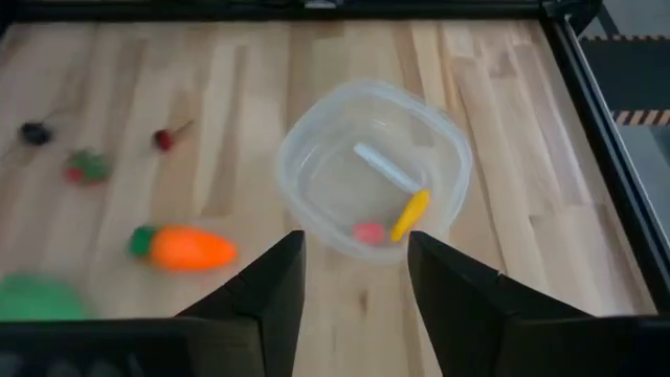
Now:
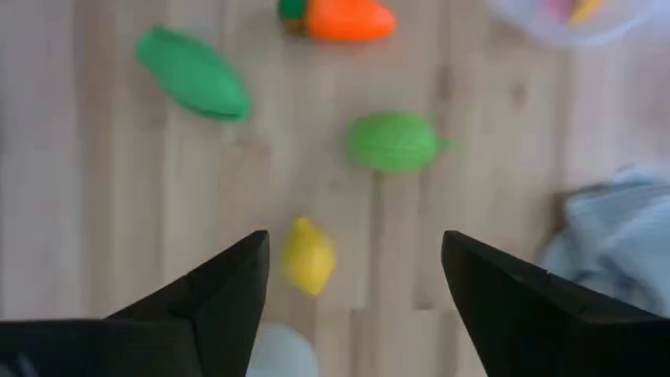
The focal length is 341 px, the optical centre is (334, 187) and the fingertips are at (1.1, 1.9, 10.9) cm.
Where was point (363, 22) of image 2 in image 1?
[202, 254]
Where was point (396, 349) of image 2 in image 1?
out of view
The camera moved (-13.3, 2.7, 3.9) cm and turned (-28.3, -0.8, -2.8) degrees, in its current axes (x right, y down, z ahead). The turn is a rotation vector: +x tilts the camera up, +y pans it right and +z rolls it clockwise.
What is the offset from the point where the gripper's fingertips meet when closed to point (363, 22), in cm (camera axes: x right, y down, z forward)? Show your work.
In image 1: (202, 254)
Lens distortion: small
Without the rotation = (202, 254) rotated by (28.3, 0.8, 2.8) degrees = (205, 75)
Shift in x = 205 − 363 = -158 px
Pixels from centre = 205 − 334 = -129 px
Depth = (focal length × move right − pixels from centre × move ahead) ÷ shift = (341 × (-13.3) − (-129) × 3.9) ÷ (-158) = (-4535.3 − (-503.1)) ÷ (-158) = -4032.2 ÷ (-158) = 25.5 cm
Right of the camera = (x − centre x) × depth ÷ focal length = (363 − 334) × 25.5 ÷ 341 = 2.2 cm
Down from the camera = (y − centre y) × depth ÷ focal length = (22 − 187) × 25.5 ÷ 341 = -12.3 cm
Offset = (right, down, depth) − fingertips = (2.2, -12.3, 25.5) − (1.1, 1.9, 10.9) = (1.1, -14.2, 14.6) cm
Between the fingers? no
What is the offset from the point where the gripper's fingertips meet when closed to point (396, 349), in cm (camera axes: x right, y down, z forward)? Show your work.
In image 1: out of view, so can't triangulate
Depth by eye ≈ 31.1 cm
Right of the camera = (x − centre x) × depth ÷ focal length = (396 − 334) × 31.1 ÷ 341 = 5.7 cm
Down from the camera = (y − centre y) × depth ÷ focal length = (349 − 187) × 31.1 ÷ 341 = 14.8 cm
Offset = (right, down, depth) − fingertips = (5.7, 14.8, 31.1) − (1.1, 1.9, 10.9) = (4.6, 12.9, 20.2) cm
Between the fingers? no
